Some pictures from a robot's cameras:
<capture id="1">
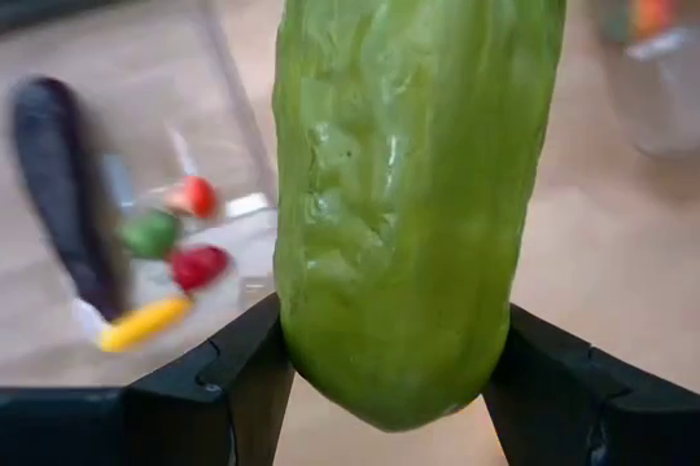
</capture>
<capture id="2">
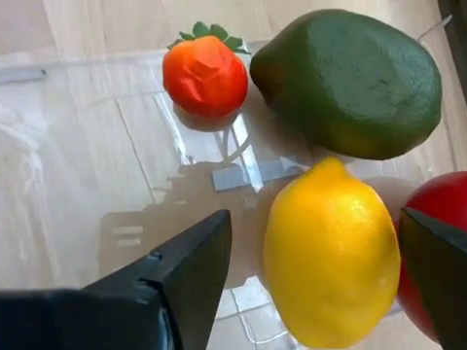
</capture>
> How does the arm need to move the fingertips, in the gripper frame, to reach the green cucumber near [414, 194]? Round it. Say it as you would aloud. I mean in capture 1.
Right by zero centimetres, up by four centimetres, back by three centimetres
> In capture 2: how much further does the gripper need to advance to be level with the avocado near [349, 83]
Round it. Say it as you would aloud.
Two centimetres
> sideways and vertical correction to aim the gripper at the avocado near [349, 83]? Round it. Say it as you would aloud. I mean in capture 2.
Right by one centimetre, up by five centimetres
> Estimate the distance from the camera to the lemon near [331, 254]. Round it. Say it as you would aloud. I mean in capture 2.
Ten centimetres
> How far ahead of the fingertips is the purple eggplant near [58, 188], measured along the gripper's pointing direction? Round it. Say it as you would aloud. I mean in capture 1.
Sixteen centimetres
